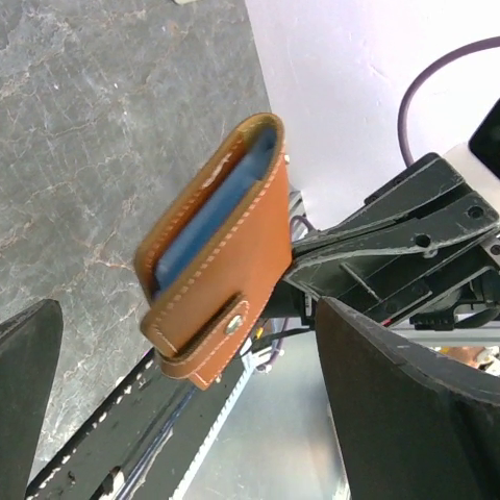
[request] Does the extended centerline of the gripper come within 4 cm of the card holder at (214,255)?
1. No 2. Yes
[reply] 2. Yes
